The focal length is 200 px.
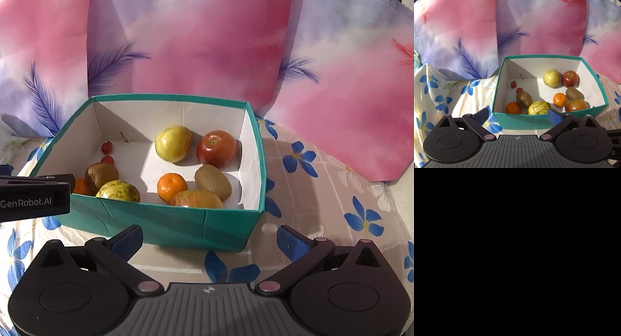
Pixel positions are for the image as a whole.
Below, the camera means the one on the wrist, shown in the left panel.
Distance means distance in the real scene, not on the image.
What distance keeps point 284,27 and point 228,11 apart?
116 mm

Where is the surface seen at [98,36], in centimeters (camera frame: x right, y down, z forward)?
(-21.5, -26.5, 30.6)

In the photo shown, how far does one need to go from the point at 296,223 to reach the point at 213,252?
0.458 feet

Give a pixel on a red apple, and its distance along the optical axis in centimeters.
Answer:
(216,149), 33.2 centimeters

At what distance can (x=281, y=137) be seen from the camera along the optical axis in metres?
0.44

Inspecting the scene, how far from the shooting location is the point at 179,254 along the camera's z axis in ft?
0.83

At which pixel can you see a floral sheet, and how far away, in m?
(330, 190), 0.347 m

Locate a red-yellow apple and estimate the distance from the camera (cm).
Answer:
[197, 200], 24.2 cm

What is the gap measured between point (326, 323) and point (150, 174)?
33.5 cm

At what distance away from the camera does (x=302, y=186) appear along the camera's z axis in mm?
348

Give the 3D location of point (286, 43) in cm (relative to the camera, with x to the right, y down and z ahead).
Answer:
(16.5, -26.1, 34.9)

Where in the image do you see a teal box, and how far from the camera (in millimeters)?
(162, 226), 208 millimeters

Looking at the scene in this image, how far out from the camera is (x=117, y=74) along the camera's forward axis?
374 millimetres

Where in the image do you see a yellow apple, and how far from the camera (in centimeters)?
(172, 144), 32.6 centimeters

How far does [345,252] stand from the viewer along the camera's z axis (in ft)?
0.23

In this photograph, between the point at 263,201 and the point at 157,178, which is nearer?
the point at 263,201

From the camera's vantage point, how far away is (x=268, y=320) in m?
0.04

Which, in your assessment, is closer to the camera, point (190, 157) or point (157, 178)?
point (157, 178)

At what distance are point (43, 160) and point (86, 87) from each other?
204 millimetres

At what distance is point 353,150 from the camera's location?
37.2 cm

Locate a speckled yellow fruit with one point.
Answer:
(118, 193)

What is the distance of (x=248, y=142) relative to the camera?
311mm
